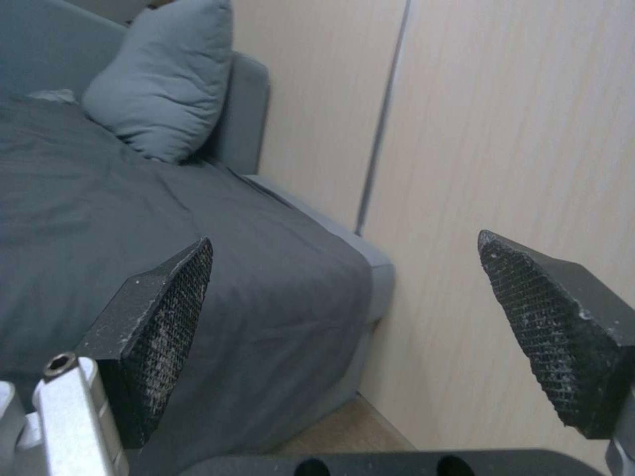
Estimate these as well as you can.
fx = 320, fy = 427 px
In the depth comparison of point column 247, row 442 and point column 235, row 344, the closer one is point column 235, row 344.
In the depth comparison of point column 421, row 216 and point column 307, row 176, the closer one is point column 421, row 216.
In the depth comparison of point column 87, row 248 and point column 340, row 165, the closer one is point column 87, row 248.
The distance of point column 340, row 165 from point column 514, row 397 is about 0.520 meters.
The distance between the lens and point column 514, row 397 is 0.593 meters.
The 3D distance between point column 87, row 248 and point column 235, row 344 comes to 0.191 meters.
